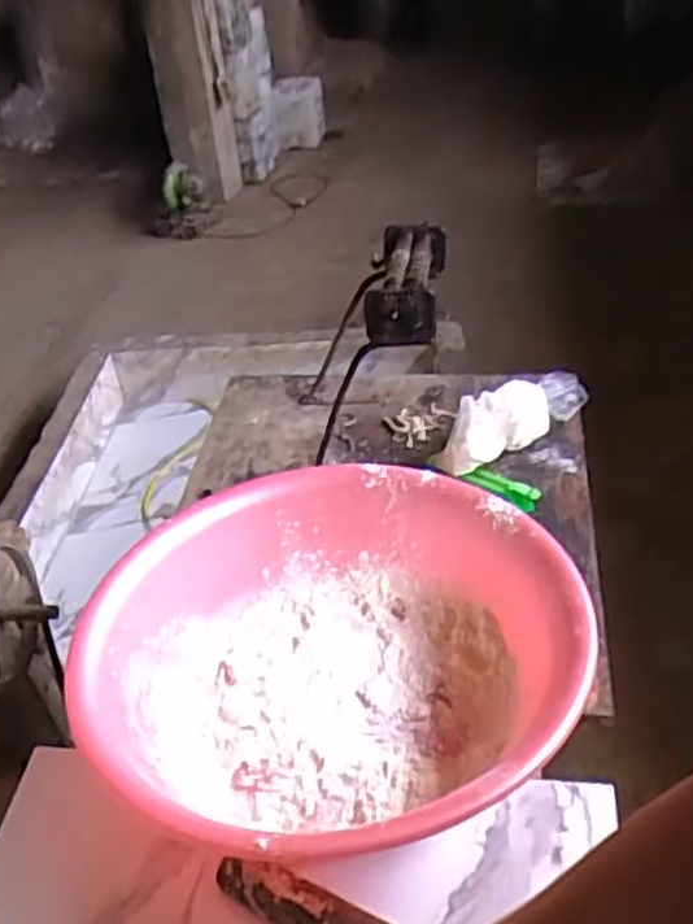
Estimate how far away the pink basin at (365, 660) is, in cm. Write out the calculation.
Opposite edges: (66, 663), (595, 660)
Actual size ≈ 45.1 cm
Size in the image = √((595 − 66)² + (663 − 660)²) = 529 px
Focal length ≈ 880 px
Distance = focal length × actual size / size in the image = 880 × 45.1 / 529 = 75.0 cm
